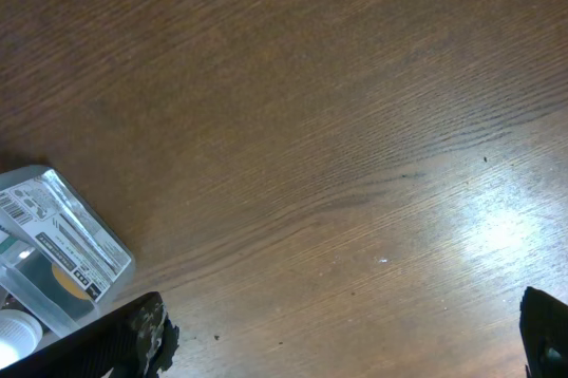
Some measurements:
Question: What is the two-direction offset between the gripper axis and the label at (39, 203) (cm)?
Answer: left by 19.7 centimetres and down by 3.4 centimetres

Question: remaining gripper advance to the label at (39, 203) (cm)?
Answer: 13.0 centimetres

